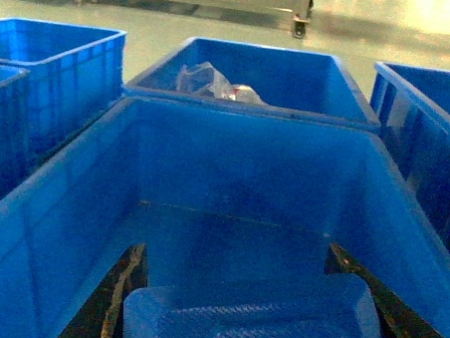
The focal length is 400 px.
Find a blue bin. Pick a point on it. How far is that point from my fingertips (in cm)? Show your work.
Where the fingertips would meet: pixel (237, 263), depth ~ 10.0 cm
Blue bin: pixel (331, 91), depth ~ 82.5 cm
Forward = object depth - fingertip depth = 82.5 - 10.0 = 72.5 cm
Right of the fingertips ~ 25.7 cm
Down from the fingertips ~ -19.1 cm
Total distance = sqrt(forward**2 + right**2 + down**2) = sqrt(72.5**2 + 25.7**2 + (-19.1)**2) = 79.3 cm
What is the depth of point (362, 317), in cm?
7.0
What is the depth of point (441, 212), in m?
0.521
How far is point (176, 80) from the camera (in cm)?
77.6
